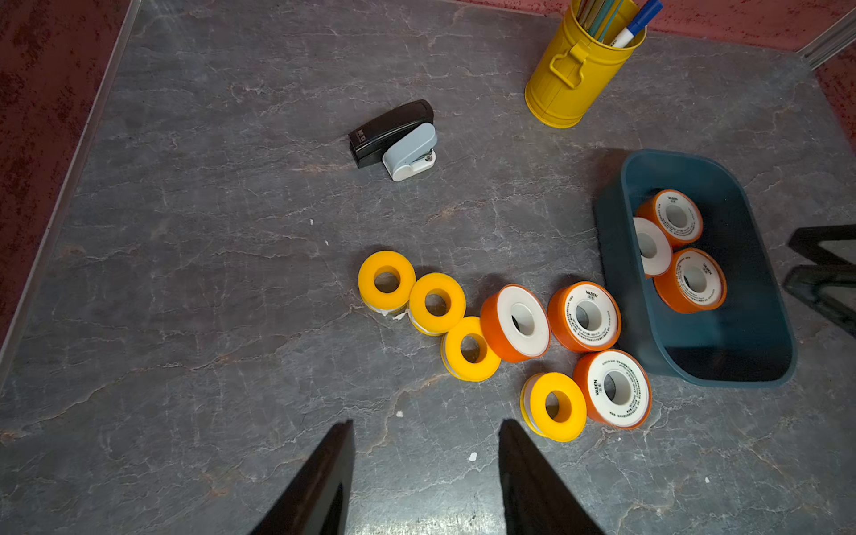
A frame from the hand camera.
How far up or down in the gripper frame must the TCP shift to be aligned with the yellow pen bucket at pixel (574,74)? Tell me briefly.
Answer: 12 cm up in the tool frame.
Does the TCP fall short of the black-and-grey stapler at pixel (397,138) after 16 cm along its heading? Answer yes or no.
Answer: Yes
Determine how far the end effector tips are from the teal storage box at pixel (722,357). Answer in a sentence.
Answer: The gap is 44 cm.
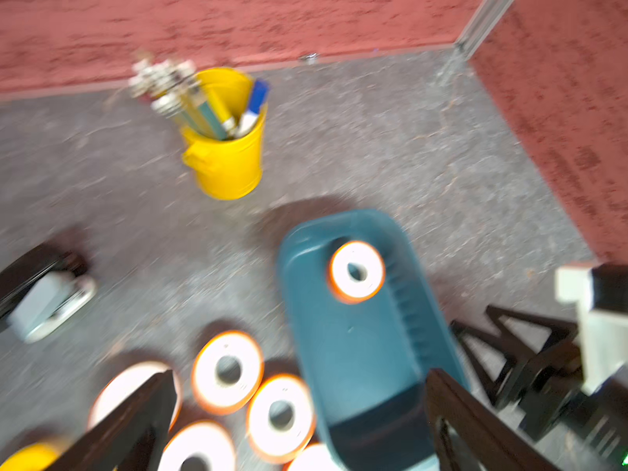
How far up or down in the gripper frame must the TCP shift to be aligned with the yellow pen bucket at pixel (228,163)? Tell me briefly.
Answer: 2 cm up in the tool frame.
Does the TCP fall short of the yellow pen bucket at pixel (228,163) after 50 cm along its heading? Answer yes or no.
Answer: No
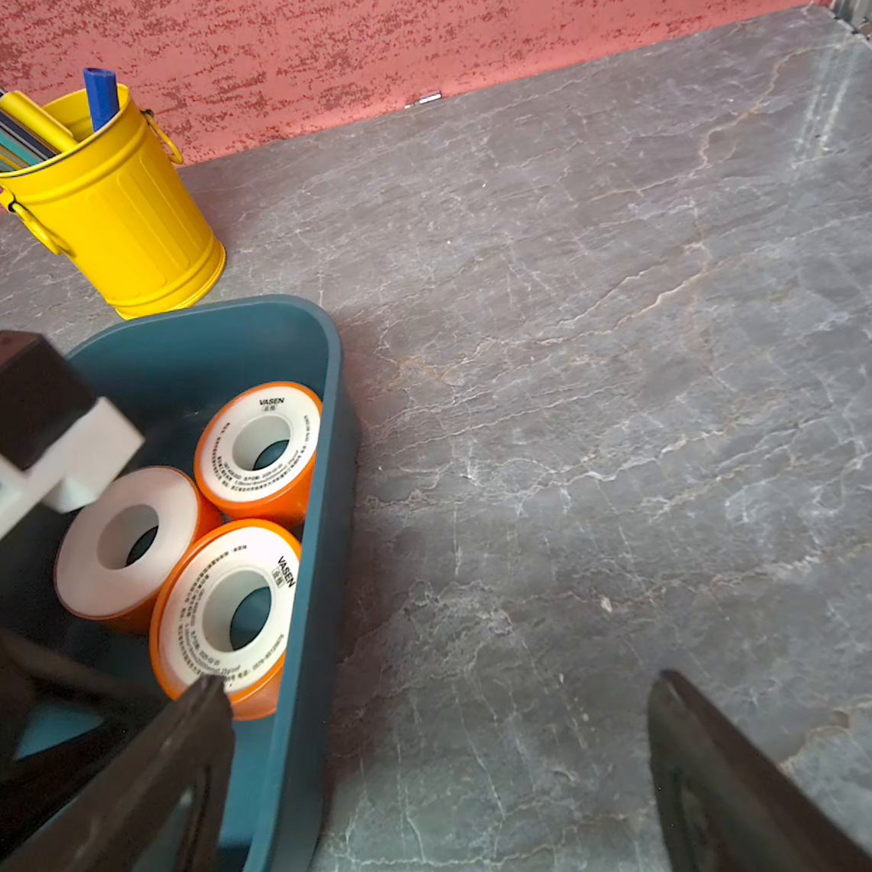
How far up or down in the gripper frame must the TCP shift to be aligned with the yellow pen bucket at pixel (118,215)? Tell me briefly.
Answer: 5 cm up in the tool frame.
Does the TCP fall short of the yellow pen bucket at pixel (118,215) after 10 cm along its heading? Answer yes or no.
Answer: Yes
